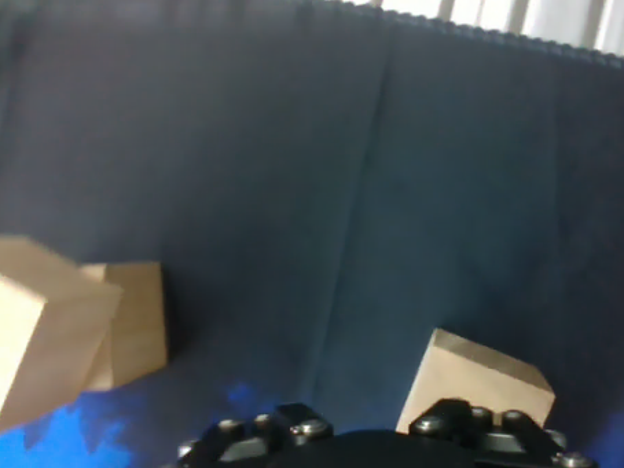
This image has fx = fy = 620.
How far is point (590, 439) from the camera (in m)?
0.331
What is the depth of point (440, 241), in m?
0.341
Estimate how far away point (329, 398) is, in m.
0.347
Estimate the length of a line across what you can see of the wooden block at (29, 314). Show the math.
Real size ≈ 8.4 cm
Opposite edges: (29, 241), (29, 420)
Size in pixels = 420 - 241 = 179 px
